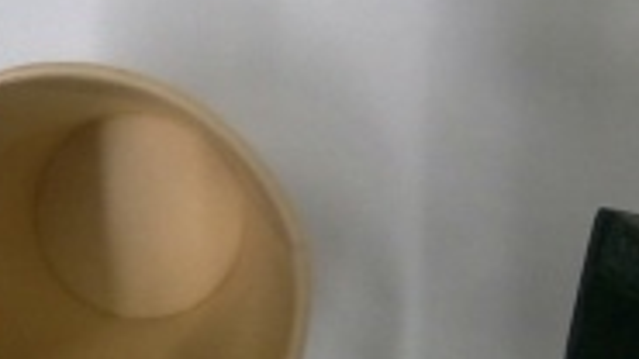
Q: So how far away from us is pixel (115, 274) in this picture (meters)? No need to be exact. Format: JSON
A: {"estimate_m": 0.19}
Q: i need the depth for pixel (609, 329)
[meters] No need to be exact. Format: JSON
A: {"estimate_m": 0.09}
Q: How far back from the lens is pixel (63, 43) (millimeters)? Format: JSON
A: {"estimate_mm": 182}
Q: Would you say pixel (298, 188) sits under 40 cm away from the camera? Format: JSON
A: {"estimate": true}
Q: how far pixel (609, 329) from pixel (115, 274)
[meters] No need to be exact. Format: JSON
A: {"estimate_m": 0.13}
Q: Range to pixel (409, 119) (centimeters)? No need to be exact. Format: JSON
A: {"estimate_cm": 19}
